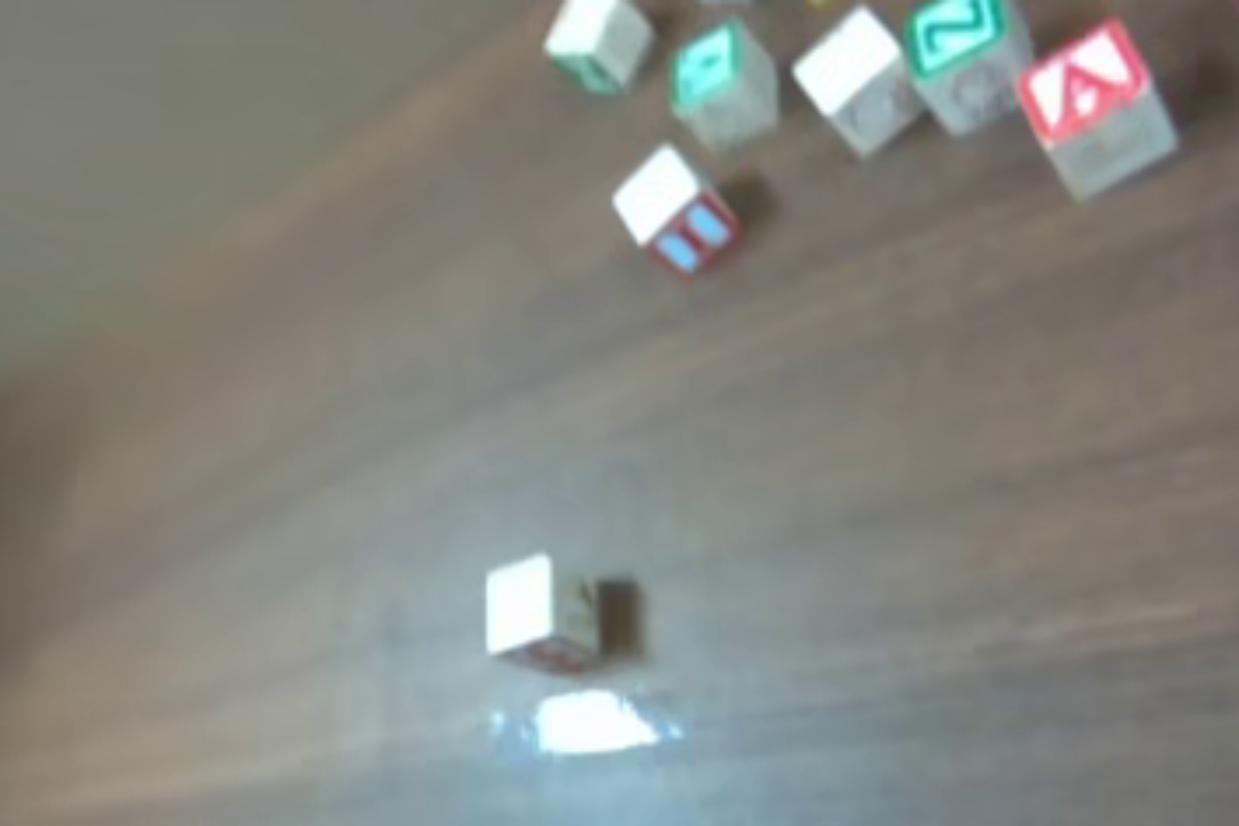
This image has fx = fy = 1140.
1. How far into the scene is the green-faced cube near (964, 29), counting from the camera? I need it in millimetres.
Around 355 mm.
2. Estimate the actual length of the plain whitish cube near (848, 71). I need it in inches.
Looks like 1.7 in.
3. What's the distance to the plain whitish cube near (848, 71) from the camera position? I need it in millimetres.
Around 383 mm.
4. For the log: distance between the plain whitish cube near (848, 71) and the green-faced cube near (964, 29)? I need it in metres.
Around 0.040 m.
